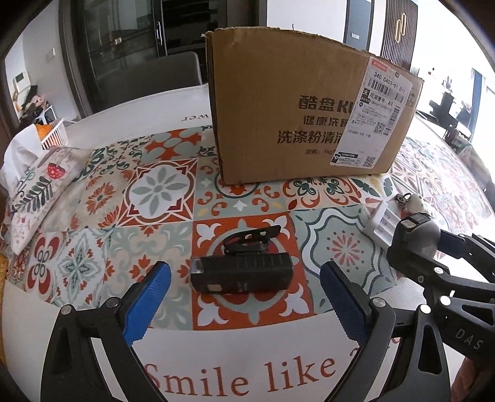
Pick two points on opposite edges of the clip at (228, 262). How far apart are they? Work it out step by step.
Real size: about 6.9 cm
Edge pixels: (192, 266), (290, 257)
Size in pixels = sqrt((290 - 192)^2 + (266 - 257)^2) = 98 px
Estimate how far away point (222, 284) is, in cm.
12.3
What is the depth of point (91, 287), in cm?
13.1
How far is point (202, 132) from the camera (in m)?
0.284
